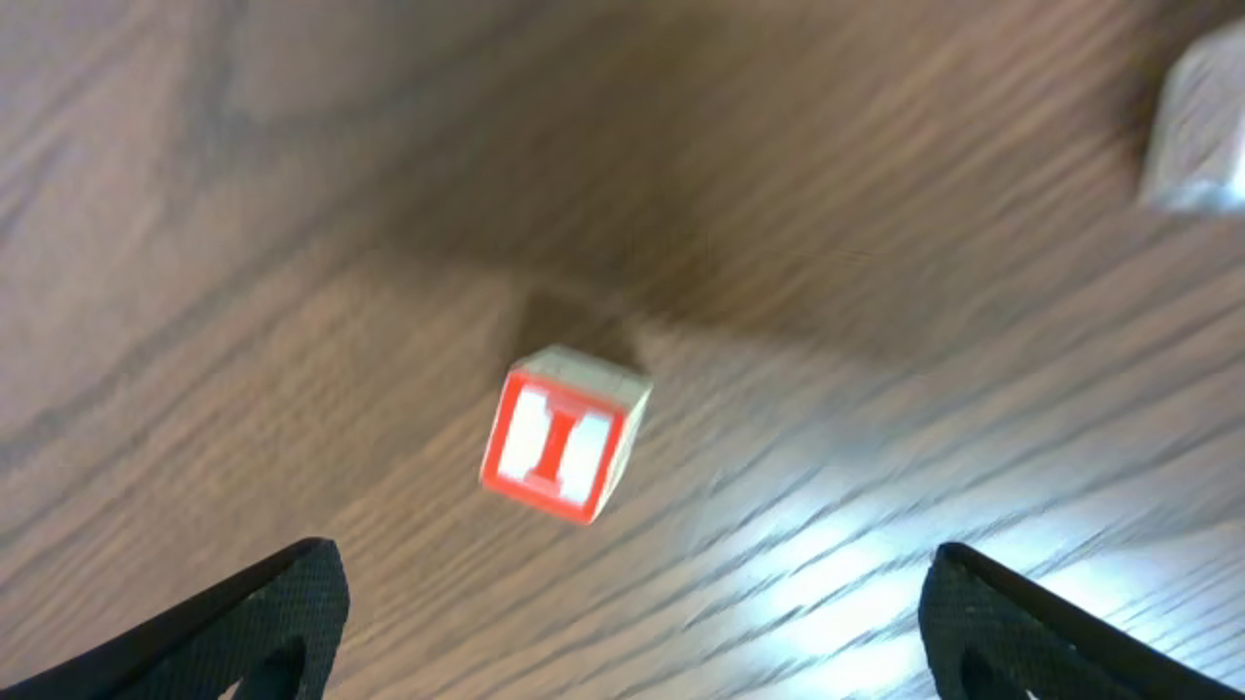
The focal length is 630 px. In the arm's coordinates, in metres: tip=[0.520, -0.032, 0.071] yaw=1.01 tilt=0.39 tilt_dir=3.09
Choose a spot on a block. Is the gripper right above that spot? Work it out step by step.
Block: at (572, 397)
Going straight down, the gripper lands at: (681, 443)
Gap right in the image ~ -0.021 m
Gap up in the image ~ 0.018 m
Image right, in the arm's axes = (cos(yaw), sin(yaw)) = (cos(1.01), sin(1.01)) = (0.532, 0.847)
Image up, in the arm's axes = (-sin(yaw), cos(yaw)) = (-0.847, 0.532)
Move = gap right * image right + gap up * image up = -0.021 * (0.532, 0.847) + 0.018 * (-0.847, 0.532) = (-0.026, -0.008) m
New position = tip + move = (0.520, -0.032) + (-0.026, -0.008) = (0.494, -0.040) m
Length of the move = sqrt((-0.026)**2 + (-0.008)**2) = 0.027 m
Lined up (within 0.02 m)? 0.027 >= 0.02, so no
